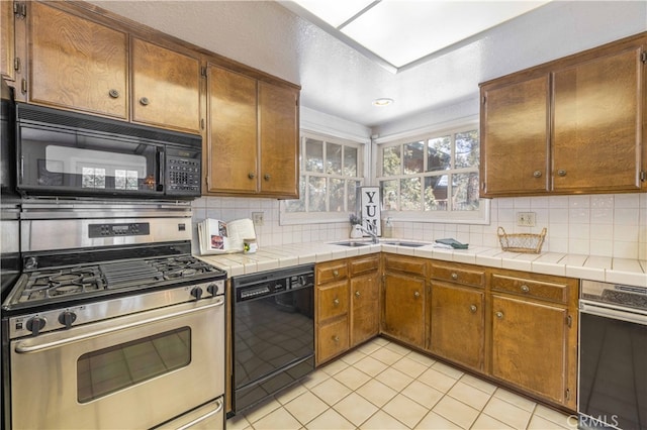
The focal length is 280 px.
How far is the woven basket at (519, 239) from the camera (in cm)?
229.5
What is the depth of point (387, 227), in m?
3.30
